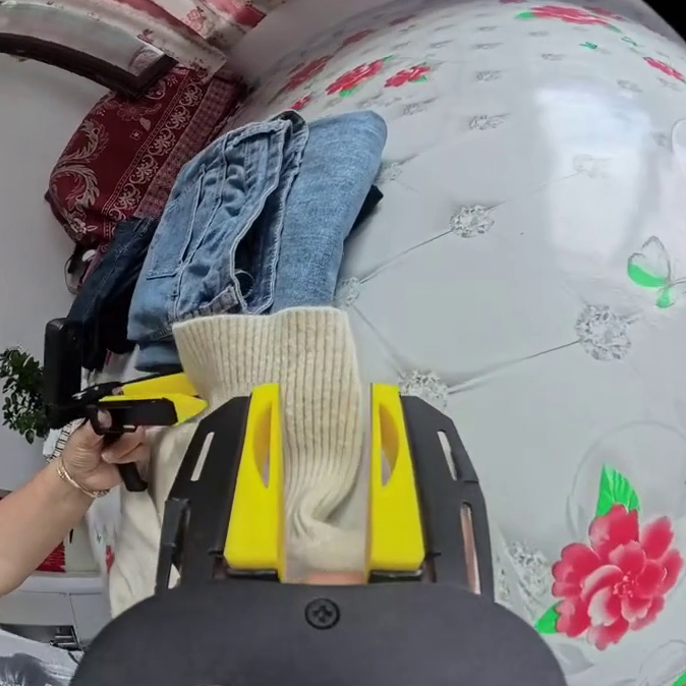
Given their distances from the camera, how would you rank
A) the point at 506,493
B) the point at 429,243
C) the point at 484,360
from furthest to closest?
the point at 429,243 → the point at 484,360 → the point at 506,493

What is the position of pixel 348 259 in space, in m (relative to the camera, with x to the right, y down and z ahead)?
(0.006, -0.080, 0.269)

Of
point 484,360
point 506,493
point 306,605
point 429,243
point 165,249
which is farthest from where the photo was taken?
point 165,249

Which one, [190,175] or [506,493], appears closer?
[506,493]

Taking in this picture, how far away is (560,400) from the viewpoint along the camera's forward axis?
5.38 inches

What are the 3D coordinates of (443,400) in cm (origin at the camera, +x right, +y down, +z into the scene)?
(6.5, 3.5, 17.5)

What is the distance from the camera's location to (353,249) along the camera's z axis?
271 millimetres

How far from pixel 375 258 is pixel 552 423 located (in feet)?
0.617

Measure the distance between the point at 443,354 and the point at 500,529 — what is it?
0.373 feet

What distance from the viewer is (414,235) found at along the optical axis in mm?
238

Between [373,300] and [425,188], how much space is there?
127 mm

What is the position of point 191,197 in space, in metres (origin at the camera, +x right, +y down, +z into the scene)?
(-0.200, -0.209, 0.339)

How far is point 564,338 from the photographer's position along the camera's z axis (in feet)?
0.484

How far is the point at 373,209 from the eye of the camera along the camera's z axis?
0.280 metres

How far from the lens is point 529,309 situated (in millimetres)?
166

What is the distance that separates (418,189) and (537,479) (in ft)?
0.841

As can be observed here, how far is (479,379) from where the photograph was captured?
16.7 centimetres

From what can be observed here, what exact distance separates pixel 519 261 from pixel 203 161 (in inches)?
16.18

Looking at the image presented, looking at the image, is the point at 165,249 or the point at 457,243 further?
the point at 165,249

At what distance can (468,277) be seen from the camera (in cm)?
19.8

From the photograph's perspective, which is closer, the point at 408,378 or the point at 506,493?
the point at 506,493

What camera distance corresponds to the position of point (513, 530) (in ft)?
0.395

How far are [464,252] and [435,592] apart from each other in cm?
21.6
